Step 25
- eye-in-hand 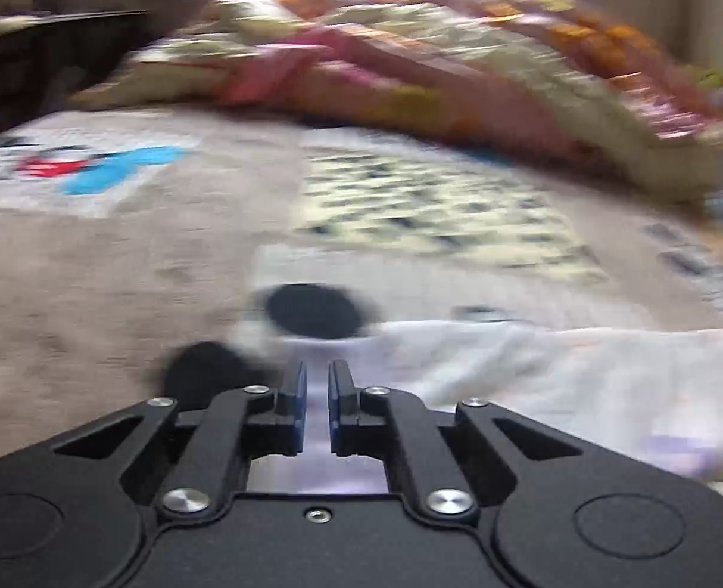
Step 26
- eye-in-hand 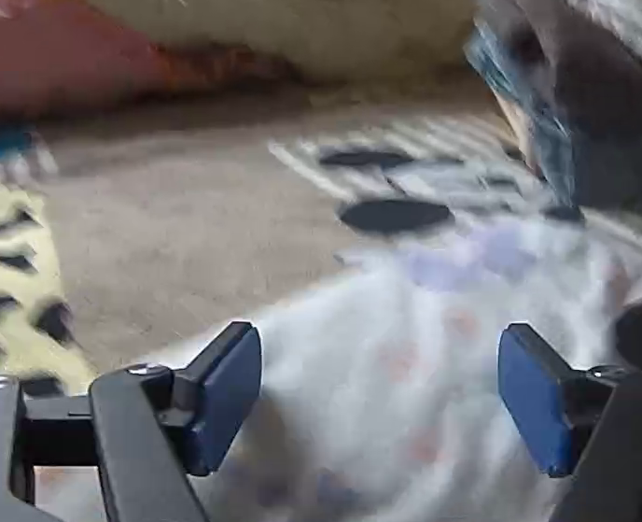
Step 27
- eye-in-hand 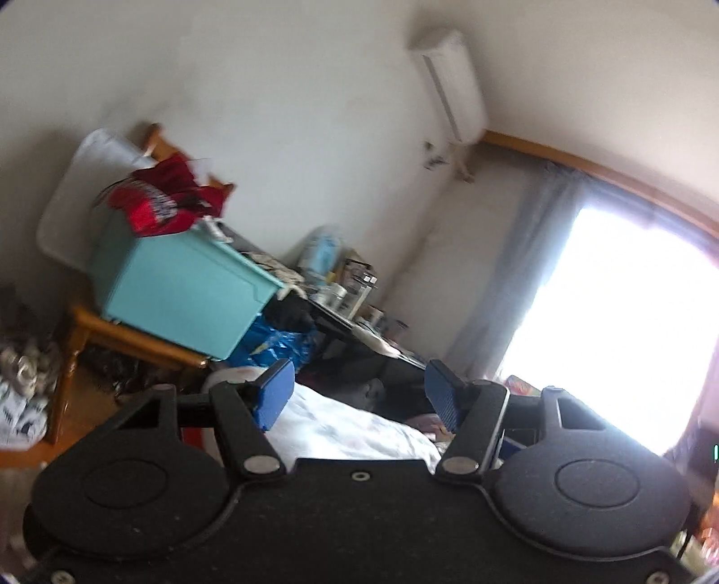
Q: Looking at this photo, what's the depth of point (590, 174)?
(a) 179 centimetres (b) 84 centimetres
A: (a)
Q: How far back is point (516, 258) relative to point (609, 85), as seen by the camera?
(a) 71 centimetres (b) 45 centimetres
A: (a)
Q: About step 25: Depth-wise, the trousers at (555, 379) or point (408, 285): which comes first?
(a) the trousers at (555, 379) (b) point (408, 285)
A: (a)
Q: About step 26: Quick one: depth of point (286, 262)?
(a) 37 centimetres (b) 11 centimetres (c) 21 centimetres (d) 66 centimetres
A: (a)
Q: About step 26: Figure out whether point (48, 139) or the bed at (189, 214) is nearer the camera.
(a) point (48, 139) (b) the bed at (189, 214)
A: (b)
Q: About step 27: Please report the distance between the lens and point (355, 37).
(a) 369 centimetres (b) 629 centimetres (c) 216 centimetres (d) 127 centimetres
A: (d)
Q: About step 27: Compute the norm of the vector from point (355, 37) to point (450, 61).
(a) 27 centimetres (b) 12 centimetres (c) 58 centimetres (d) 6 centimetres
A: (c)
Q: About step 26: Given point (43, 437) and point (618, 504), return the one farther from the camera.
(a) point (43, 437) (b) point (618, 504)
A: (a)
